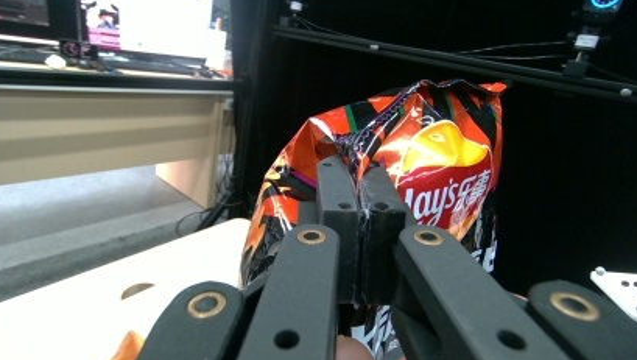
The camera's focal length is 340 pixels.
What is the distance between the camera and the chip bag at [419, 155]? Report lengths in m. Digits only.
0.135
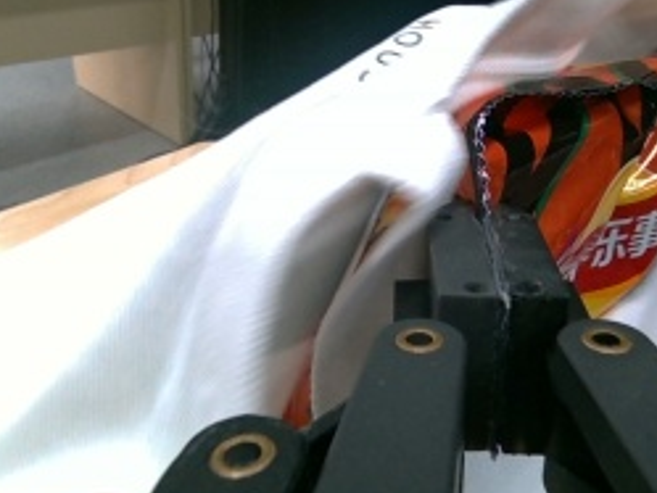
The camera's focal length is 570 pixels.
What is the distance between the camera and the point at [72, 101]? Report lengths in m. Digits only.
2.049
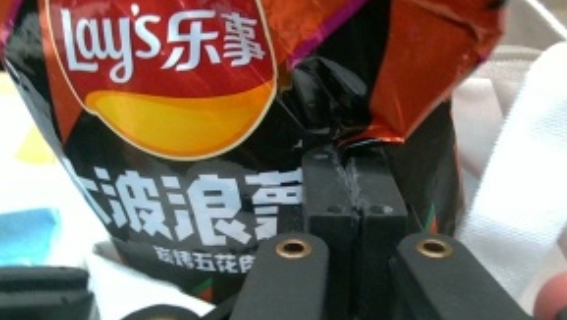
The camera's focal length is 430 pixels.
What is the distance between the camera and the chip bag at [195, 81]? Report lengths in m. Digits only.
0.107
